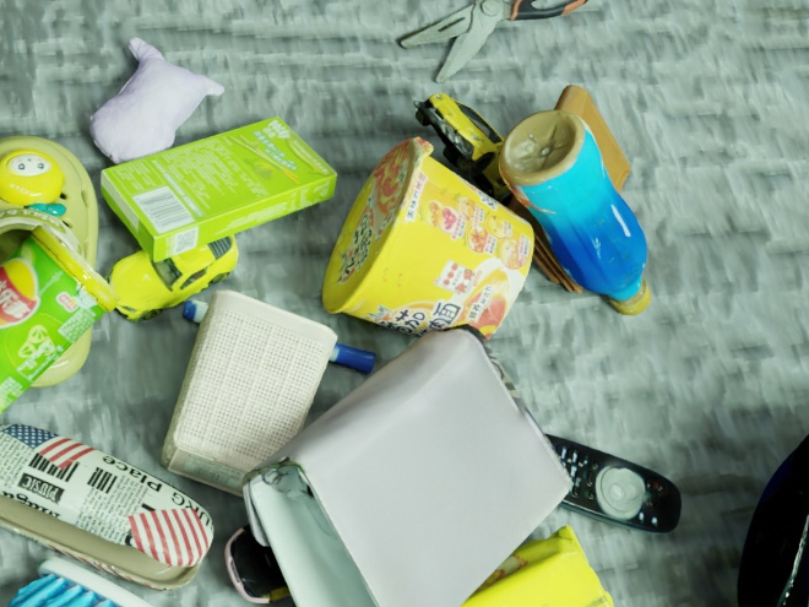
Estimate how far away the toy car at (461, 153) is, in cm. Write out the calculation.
Opposite edges: (416, 102), (511, 197)
Actual size ≈ 10.2 cm
Apparent size = √((511 - 416)² + (197 - 102)²) = 134 px
Focal length ≈ 1120 px
Distance from the camera = focal length · actual size / apparent size = 1120 · 10.2 / 134 = 85.3 cm
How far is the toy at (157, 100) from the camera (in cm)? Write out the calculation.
Opposite edges: (175, 64), (117, 163)
Actual size ≈ 8.8 cm
Apparent size = √((175 - 117)² + (163 - 64)²) = 115 px
Distance from the camera = focal length · actual size / apparent size = 1120 · 8.8 / 115 = 85.7 cm
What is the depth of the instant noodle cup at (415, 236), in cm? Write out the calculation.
Opposite edges: (419, 137), (331, 313)
Actual size ≈ 14.3 cm
Apparent size = √((419 - 331)² + (313 - 137)²) = 197 px
Distance from the camera = focal length · actual size / apparent size = 1120 · 14.3 / 197 = 81.3 cm
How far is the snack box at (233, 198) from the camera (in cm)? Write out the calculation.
Opposite edges: (120, 218), (317, 153)
Actual size ≈ 15.4 cm
Apparent size = √((317 - 120)² + (218 - 153)²) = 207 px
Distance from the camera = focal length · actual size / apparent size = 1120 · 15.4 / 207 = 83.3 cm
